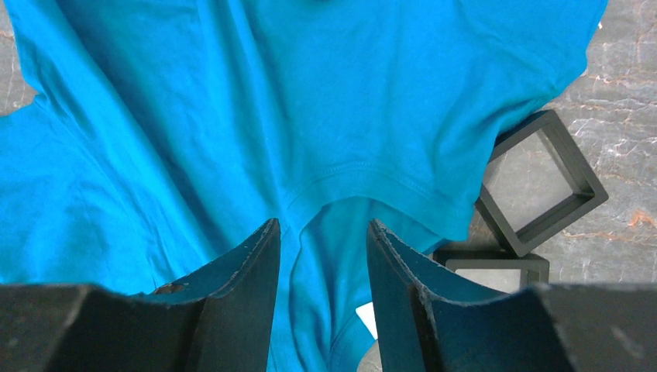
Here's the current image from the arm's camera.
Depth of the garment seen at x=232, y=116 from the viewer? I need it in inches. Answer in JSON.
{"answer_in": 8.8}

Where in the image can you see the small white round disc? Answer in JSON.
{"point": null}

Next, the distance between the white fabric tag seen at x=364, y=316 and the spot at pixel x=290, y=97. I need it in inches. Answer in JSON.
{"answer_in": 6.2}

